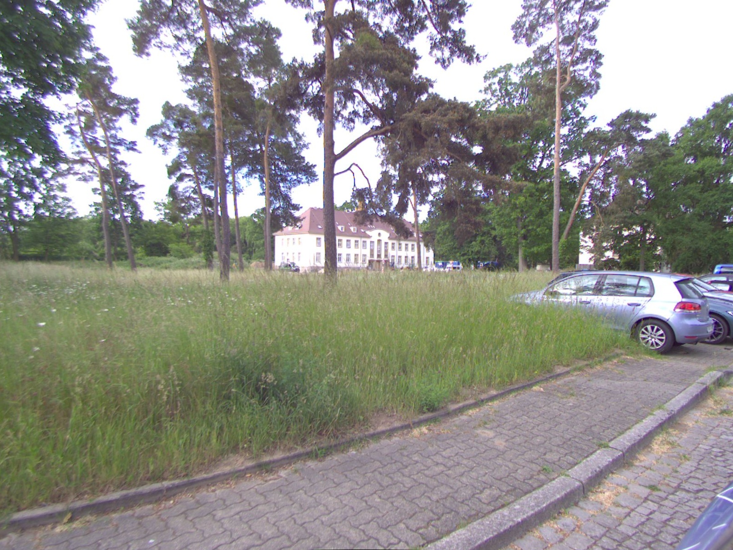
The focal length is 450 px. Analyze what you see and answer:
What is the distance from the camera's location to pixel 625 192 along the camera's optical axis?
50793mm

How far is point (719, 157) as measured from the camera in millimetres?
63198

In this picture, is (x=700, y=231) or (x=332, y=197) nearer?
(x=332, y=197)

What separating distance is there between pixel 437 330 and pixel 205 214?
182 ft

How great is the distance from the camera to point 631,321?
8.59m

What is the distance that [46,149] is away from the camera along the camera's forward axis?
15.1 meters

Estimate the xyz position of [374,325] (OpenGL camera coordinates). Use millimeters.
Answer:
(86, -565, -5303)

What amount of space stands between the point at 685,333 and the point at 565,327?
269cm

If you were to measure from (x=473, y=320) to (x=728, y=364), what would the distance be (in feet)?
15.3

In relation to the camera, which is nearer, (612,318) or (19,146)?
(612,318)

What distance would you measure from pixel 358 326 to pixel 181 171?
5315 centimetres

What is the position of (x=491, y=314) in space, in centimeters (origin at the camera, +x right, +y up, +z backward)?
(188, -56, -684)

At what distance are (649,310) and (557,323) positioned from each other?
265 cm

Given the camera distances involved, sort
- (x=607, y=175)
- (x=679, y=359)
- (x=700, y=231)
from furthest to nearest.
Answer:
1. (x=700, y=231)
2. (x=607, y=175)
3. (x=679, y=359)

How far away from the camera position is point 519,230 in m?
57.8

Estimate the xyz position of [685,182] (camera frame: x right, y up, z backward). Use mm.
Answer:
(43518, 12126, -62024)

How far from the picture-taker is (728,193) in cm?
6266

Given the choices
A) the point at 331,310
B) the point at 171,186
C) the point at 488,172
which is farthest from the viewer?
the point at 171,186

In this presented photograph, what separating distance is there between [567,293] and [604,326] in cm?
100

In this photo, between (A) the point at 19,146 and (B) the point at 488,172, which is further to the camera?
(A) the point at 19,146

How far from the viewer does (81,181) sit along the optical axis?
49.5 m

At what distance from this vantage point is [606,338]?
24.5 feet

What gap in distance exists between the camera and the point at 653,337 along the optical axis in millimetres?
8388
